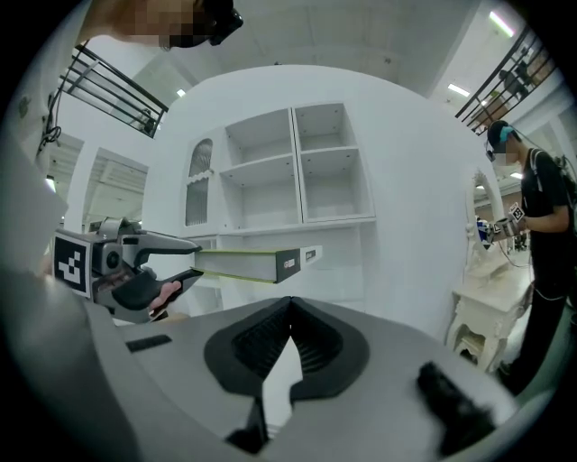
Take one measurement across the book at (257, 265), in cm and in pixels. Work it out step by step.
Real size ~ 3.3 cm
Edge pixels: (257, 249), (258, 281)
Size in pixels = sqrt((258 - 257)**2 + (281 - 249)**2) = 32 px
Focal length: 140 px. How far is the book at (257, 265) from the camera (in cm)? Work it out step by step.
Depth = focal length * real size / size in pixels = 140 * 3.3 / 32 = 14.4 cm
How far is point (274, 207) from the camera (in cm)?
82.1
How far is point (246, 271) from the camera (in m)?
0.14
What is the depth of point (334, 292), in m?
0.72
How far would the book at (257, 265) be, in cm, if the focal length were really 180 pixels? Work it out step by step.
Depth = focal length * real size / size in pixels = 180 * 3.3 / 32 = 18.6 cm
